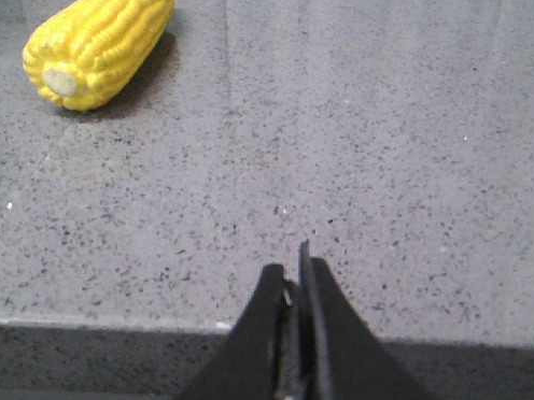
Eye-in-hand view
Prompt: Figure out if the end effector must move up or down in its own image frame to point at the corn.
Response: up

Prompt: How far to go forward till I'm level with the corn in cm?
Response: 17.0

